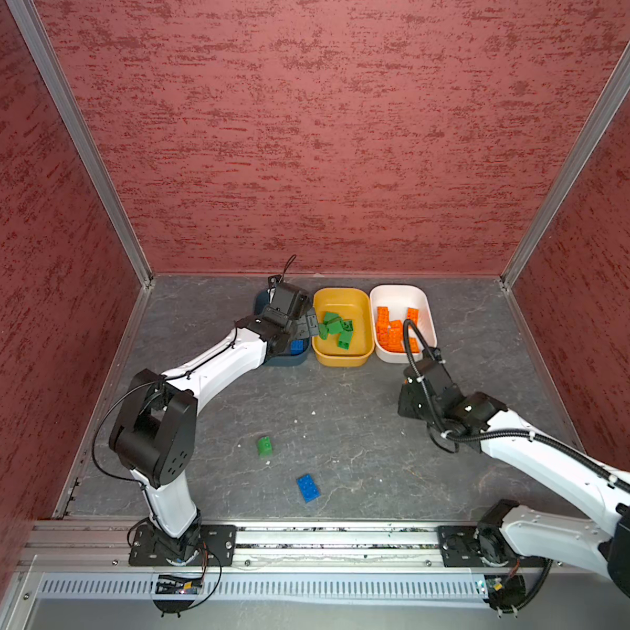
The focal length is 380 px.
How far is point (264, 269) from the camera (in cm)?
126.6
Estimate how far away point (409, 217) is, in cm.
109.1
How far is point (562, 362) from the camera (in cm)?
102.5
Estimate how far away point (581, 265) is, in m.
0.95
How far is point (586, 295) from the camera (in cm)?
92.4
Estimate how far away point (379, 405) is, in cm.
96.1
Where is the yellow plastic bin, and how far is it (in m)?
(353, 304), 1.139 m
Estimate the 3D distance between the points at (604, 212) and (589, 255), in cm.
10.1
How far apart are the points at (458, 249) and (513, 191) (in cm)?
22.2
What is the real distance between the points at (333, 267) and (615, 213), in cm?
72.8
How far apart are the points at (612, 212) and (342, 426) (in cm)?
78.3
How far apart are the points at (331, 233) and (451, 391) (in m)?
0.64
